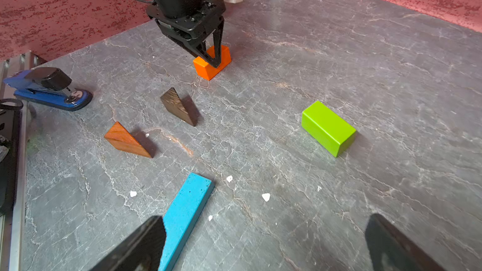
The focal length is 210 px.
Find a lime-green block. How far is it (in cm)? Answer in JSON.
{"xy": [332, 132], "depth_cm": 24.3}
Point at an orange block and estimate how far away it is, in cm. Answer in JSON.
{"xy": [206, 71], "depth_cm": 35.2}
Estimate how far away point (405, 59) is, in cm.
35.1
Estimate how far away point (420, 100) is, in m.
0.295
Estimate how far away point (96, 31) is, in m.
0.544
